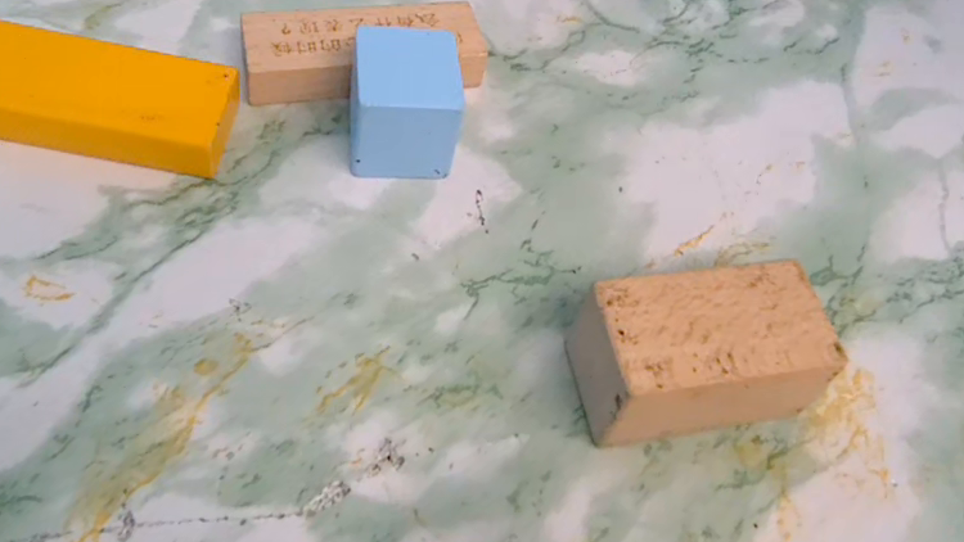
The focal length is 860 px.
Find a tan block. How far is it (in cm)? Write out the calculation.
Pixel: (706, 351)
Opposite edges: (573, 370), (830, 326)
Apparent size = sqrt((830 - 573)**2 + (370 - 326)**2) = 261 px
Actual size ~ 6.5 cm
Distance from the camera = focal length * actual size / apparent size = 860 * 6.5 / 261 = 21.4 cm
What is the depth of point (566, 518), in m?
0.208
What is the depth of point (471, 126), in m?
0.278
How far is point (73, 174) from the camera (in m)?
0.241
